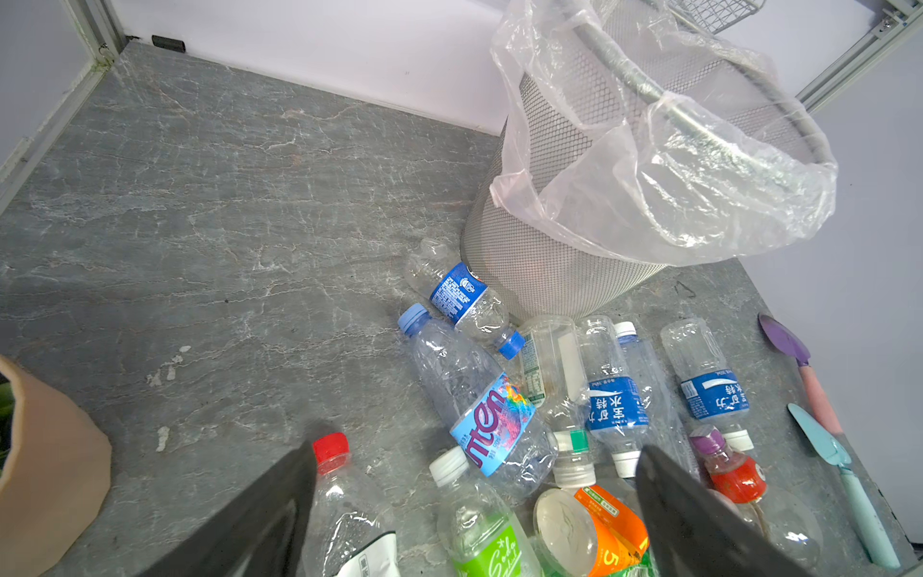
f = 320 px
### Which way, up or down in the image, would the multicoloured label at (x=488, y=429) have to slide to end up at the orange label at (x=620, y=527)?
down

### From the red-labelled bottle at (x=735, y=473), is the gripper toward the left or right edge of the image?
left

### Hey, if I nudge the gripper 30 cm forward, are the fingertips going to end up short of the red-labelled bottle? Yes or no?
no

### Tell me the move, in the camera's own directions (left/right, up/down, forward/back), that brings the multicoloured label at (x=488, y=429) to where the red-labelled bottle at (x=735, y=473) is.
right: 29.0 cm; down: 8.3 cm; forward: 8.2 cm

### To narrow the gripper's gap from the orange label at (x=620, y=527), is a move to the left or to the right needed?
right

